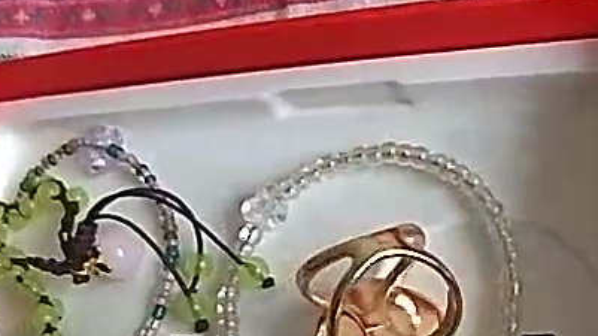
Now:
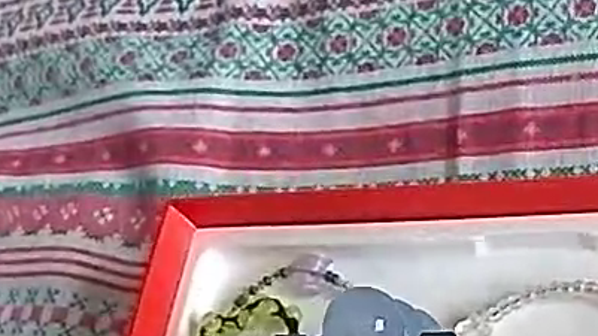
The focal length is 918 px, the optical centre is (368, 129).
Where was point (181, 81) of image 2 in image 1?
out of view
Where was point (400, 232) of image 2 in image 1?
[199, 91]
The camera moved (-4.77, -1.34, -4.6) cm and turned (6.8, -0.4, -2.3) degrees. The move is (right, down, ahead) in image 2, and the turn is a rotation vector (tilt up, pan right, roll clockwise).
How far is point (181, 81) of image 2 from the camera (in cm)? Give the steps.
Match in image 1: out of view, so can't triangulate
Depth ~ 34.0 cm
